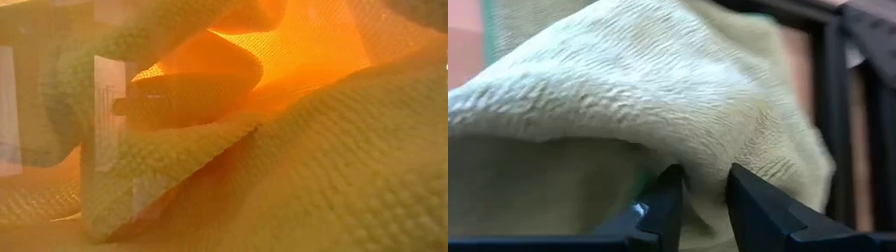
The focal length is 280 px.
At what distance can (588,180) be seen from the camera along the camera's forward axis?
5.11 inches

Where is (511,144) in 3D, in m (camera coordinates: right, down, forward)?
(-0.065, 0.007, 0.116)

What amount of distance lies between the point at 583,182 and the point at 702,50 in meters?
0.082

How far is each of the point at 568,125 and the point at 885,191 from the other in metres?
0.227

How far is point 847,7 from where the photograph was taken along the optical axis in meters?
0.218

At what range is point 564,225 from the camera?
127 mm

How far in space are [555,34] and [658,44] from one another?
0.043 m

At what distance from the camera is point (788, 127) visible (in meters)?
0.131

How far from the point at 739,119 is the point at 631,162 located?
5.3cm

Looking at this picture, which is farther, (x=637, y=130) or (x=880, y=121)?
(x=880, y=121)

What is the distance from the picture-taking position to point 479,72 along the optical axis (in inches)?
5.99

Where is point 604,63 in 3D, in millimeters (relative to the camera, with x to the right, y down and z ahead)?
(-26, -24, 112)

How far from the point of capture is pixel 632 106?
0.315 ft

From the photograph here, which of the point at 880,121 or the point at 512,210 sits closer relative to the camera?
the point at 512,210

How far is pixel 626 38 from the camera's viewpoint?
121mm

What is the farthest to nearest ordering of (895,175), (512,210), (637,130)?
1. (895,175)
2. (512,210)
3. (637,130)

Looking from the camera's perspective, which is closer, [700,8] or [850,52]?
[700,8]

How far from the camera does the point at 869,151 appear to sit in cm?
21.0

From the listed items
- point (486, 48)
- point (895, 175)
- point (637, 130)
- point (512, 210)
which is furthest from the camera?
point (895, 175)

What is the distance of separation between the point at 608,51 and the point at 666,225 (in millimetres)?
79

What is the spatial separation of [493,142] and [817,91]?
0.687ft

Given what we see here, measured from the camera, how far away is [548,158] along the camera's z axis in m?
0.124

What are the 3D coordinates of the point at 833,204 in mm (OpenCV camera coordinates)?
(107, 52, 179)
